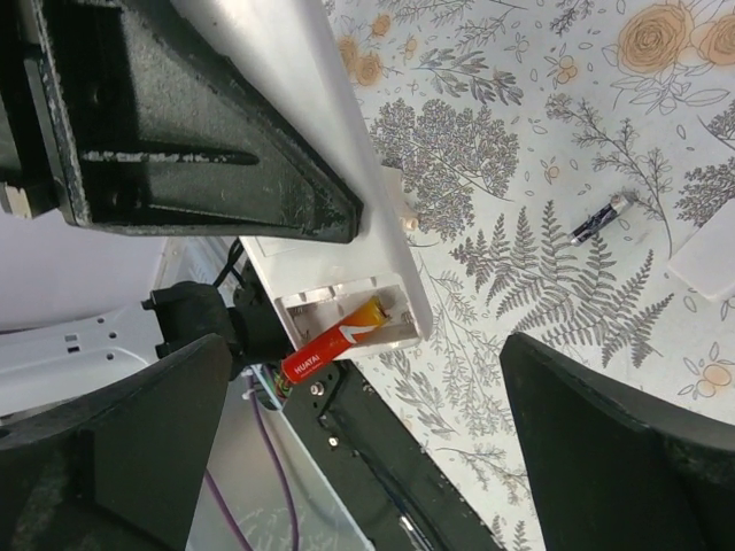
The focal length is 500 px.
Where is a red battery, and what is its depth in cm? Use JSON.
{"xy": [357, 326], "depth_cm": 17.9}
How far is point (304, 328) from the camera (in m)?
0.186
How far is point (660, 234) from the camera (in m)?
0.292
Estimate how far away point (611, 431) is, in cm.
8.2
